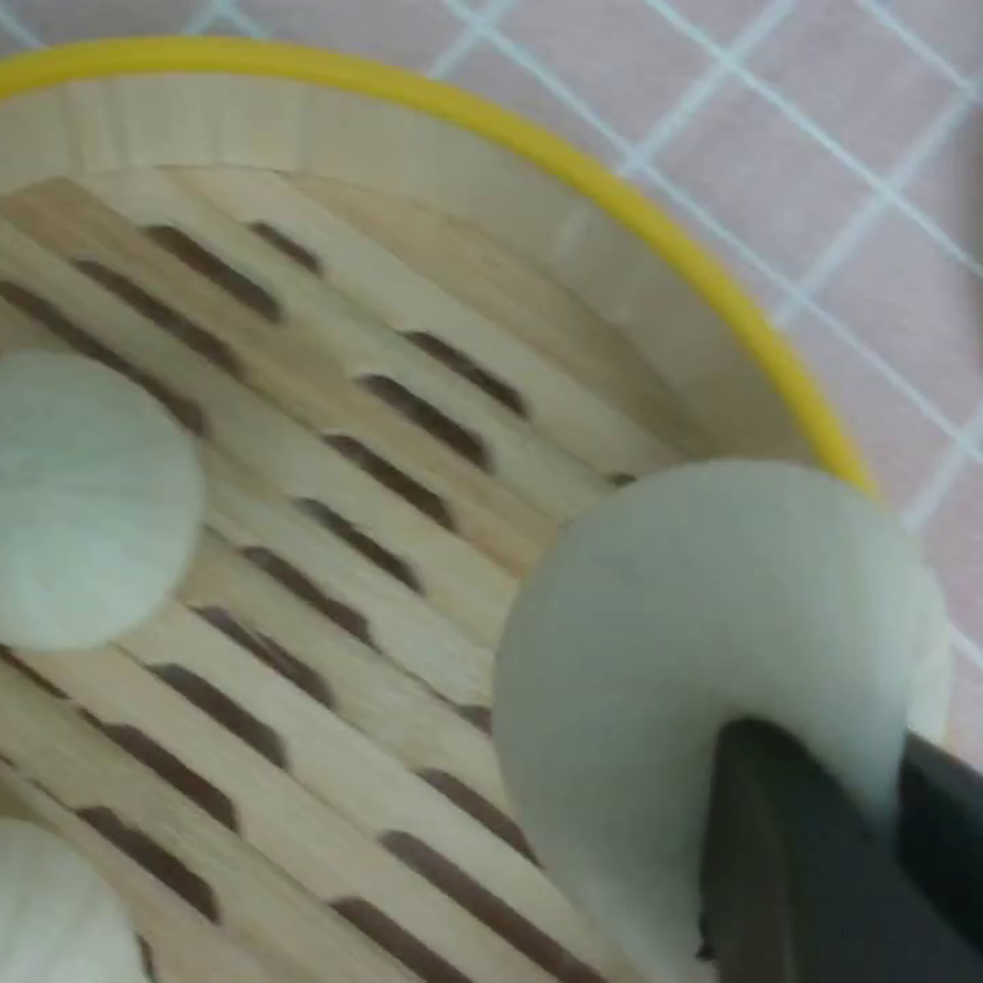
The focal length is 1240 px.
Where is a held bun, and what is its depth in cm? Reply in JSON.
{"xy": [690, 642], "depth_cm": 10.7}
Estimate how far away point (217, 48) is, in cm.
22.9
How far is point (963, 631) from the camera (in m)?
0.27
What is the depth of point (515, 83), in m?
0.29
